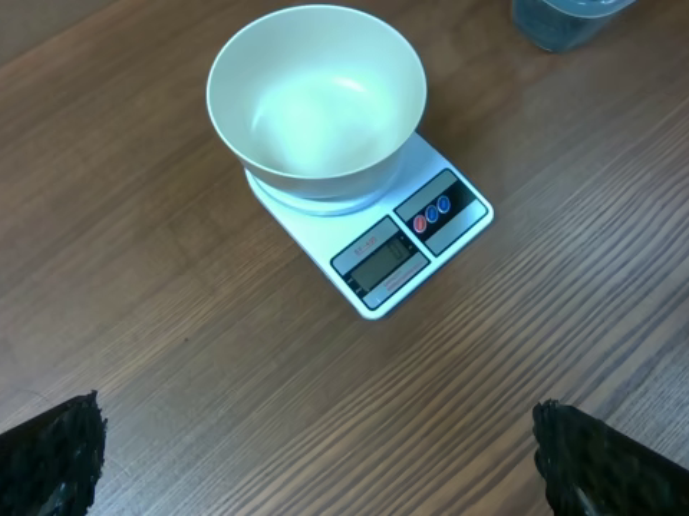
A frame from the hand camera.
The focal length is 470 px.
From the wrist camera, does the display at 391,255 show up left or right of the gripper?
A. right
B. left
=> A.
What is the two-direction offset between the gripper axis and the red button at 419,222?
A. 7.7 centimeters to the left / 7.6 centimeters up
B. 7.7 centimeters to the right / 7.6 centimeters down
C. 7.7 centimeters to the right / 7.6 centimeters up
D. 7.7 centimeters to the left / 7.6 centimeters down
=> B.
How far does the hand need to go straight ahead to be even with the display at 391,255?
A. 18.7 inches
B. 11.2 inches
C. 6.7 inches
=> B.
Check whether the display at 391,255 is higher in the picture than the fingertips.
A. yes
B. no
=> A.
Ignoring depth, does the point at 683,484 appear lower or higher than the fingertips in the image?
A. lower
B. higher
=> A.
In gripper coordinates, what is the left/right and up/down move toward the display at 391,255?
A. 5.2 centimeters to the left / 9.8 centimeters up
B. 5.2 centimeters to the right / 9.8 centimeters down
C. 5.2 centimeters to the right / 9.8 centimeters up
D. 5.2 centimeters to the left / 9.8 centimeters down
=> B.
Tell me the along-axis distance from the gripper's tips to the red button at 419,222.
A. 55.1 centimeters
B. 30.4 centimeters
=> B.
